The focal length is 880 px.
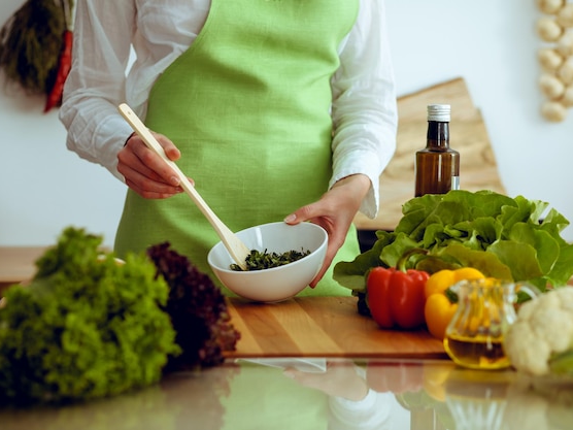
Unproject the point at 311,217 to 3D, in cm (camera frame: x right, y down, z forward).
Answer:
(4, 0, 128)

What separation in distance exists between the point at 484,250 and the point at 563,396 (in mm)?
340

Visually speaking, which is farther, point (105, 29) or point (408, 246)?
point (105, 29)

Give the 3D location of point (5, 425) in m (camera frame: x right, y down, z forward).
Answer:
(-0.23, 0.17, 0.72)

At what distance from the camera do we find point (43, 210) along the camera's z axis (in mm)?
2625

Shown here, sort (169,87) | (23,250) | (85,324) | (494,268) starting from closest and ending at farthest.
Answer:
(85,324) → (494,268) → (169,87) → (23,250)

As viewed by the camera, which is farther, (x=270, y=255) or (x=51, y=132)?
(x=51, y=132)

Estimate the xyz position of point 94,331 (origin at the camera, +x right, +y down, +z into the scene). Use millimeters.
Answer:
(-164, 100, 757)

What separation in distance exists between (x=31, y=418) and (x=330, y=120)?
0.91 metres

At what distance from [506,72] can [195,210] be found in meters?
1.56

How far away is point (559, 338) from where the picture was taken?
825 mm

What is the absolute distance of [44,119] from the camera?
258cm

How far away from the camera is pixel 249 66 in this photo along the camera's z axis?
4.66 ft

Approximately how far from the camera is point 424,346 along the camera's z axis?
3.32ft

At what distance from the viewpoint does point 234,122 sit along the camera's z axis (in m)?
1.44

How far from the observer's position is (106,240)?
8.79 feet

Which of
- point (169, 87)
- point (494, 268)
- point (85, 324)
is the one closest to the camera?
point (85, 324)

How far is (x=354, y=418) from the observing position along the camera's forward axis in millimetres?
768

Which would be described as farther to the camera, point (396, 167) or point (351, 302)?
point (396, 167)

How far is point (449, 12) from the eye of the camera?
8.81 ft

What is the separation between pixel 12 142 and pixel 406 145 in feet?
3.79

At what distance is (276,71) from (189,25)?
0.52 feet

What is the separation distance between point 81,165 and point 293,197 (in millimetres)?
1295
